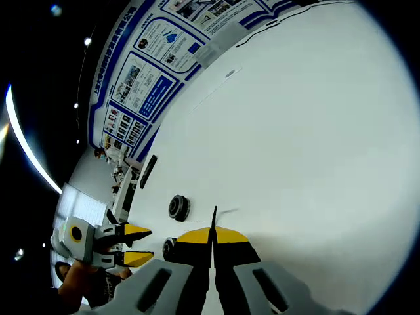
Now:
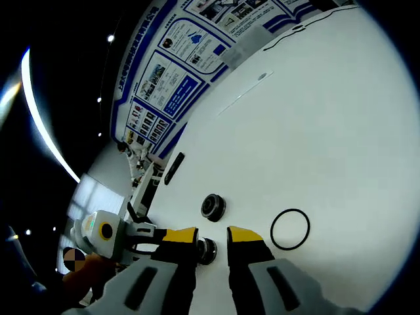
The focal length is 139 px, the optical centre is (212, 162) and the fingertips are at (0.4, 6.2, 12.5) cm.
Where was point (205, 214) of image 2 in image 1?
[172, 215]
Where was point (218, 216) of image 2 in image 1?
[183, 216]
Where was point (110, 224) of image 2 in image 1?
[79, 227]
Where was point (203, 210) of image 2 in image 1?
[169, 211]
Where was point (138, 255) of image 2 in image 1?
[106, 256]
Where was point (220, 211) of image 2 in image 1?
[185, 211]
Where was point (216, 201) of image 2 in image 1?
[180, 202]
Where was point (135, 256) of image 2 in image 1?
[103, 257]
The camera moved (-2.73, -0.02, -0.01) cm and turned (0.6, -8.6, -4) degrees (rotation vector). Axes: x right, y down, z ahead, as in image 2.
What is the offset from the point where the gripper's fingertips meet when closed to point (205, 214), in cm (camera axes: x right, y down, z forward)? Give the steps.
Match in image 1: (172, 215)
Lens distortion: too large to triangulate
Depth by eye ≈ 20.5 cm
Right of the camera ≈ -1.1 cm
Down from the camera ≈ 8.1 cm
Offset = (right, down, depth) − fingertips = (-1.1, 8.1, 20.5) − (0.4, 6.2, 12.5) = (-1.5, 1.9, 8.0) cm
Between the fingers? no
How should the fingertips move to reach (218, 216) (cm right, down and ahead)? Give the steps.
Match in image 1: (183, 216)
Lens distortion: too large to triangulate
Depth by eye ≈ 20.1 cm
Right of the camera ≈ 0.8 cm
Down from the camera ≈ 8.3 cm
Offset = (right, down, depth) − fingertips = (0.8, 8.3, 20.1) − (0.4, 6.2, 12.5) = (0.4, 2.1, 7.6) cm
Between the fingers? no
